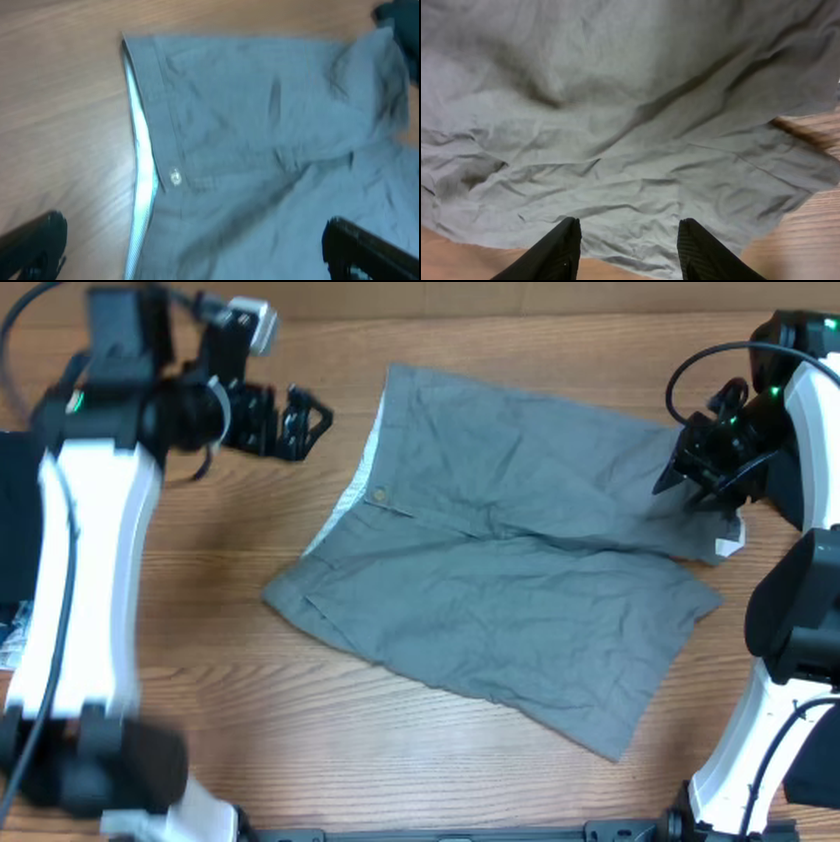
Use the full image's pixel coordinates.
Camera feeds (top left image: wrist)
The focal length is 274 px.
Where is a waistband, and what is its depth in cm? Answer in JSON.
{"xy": [158, 103], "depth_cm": 39.0}
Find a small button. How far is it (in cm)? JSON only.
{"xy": [175, 177], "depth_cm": 37.0}
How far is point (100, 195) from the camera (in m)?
0.337
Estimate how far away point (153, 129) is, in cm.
37.9
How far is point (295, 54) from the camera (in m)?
0.502
